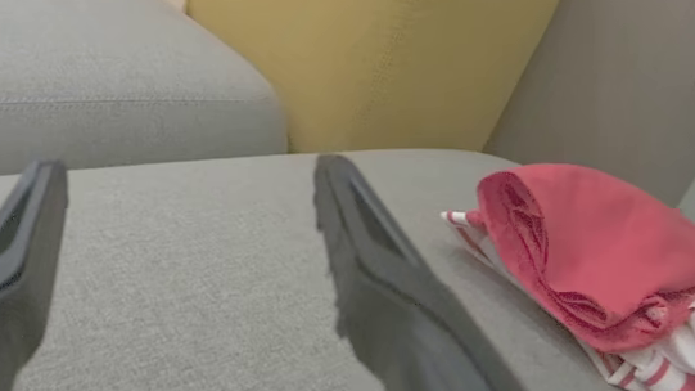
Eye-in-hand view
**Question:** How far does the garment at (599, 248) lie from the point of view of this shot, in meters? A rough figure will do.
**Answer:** 0.41

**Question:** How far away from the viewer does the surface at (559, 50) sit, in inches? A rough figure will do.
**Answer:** 36

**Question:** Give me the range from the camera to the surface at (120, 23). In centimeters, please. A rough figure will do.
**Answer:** 68

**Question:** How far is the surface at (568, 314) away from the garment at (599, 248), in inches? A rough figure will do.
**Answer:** 2

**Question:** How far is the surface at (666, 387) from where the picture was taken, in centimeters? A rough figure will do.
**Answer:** 37

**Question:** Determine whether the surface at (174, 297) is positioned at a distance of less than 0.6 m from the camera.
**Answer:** Yes

